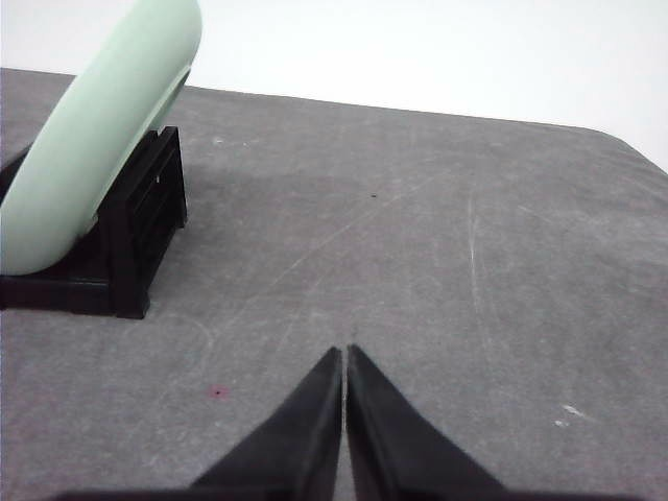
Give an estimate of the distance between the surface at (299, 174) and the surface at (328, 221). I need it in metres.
0.094 meters
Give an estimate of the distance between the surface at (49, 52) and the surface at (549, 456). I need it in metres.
0.751 meters
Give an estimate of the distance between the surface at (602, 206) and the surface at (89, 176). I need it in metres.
0.474 meters
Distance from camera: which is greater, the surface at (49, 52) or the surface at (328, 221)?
The surface at (49, 52)
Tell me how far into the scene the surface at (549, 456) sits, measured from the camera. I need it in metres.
0.237 meters
